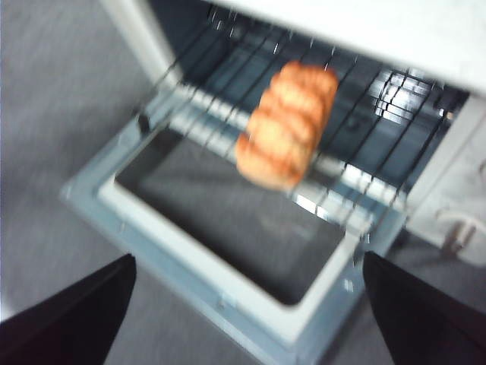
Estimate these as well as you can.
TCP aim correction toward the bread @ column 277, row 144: Right 2 cm; up 1 cm.
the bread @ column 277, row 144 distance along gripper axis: 14 cm.
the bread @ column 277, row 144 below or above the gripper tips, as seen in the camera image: Above.
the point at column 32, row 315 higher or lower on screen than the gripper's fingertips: Lower.
